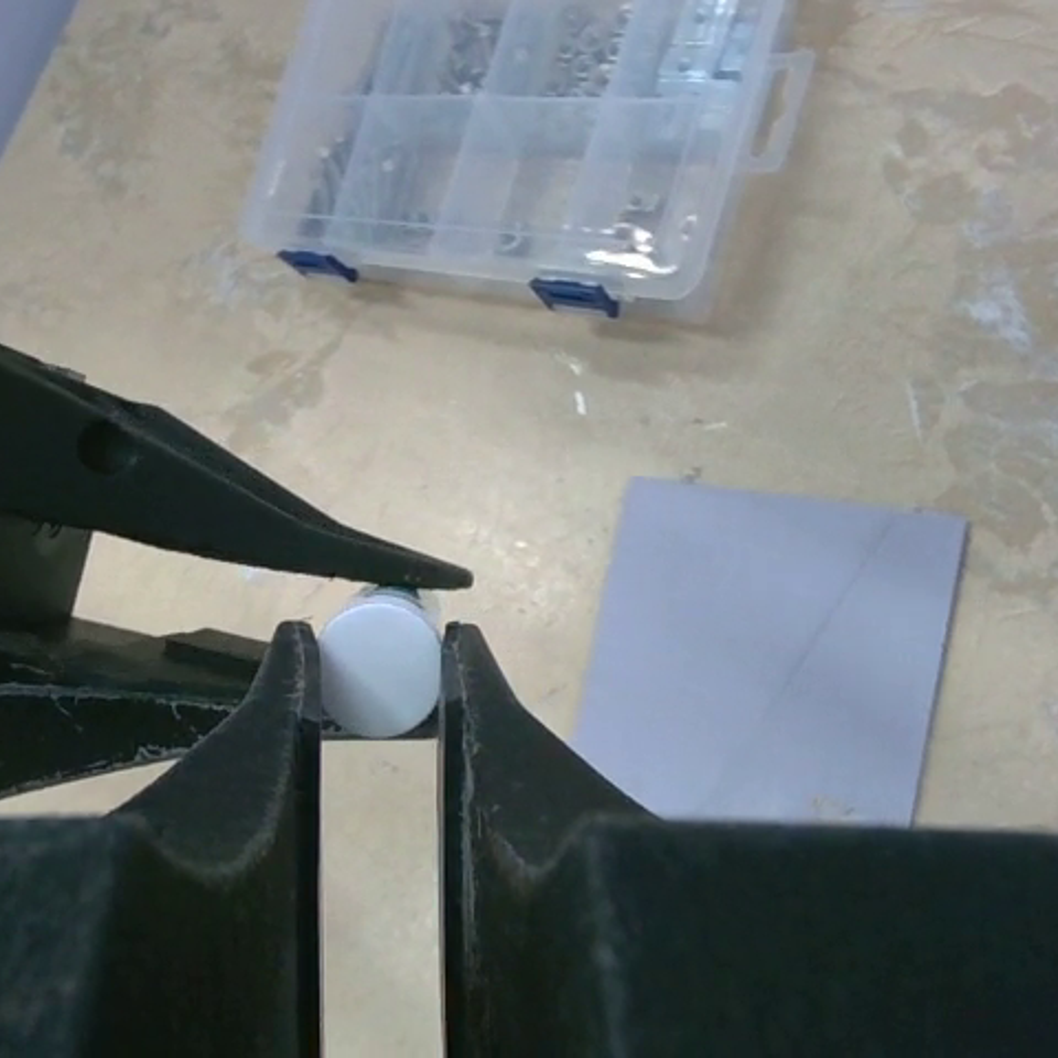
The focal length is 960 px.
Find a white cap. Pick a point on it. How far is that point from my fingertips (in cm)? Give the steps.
Where the fingertips would meet: pixel (384, 711), depth ≈ 14.8 cm
White cap: pixel (382, 651), depth ≈ 13.8 cm
Ahead = object depth - fingertip depth = 13.8 - 14.8 = -1.0 cm
Right of the fingertips ≈ 0.0 cm
Down from the fingertips ≈ -1.0 cm
Total distance = sqrt(ahead^2 + right^2 + down^2) = sqrt((-1.0)^2 + 0.0^2 + (-1.0)^2) = 1.4 cm
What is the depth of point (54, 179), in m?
0.55
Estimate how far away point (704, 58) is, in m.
0.32
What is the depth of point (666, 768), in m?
0.33
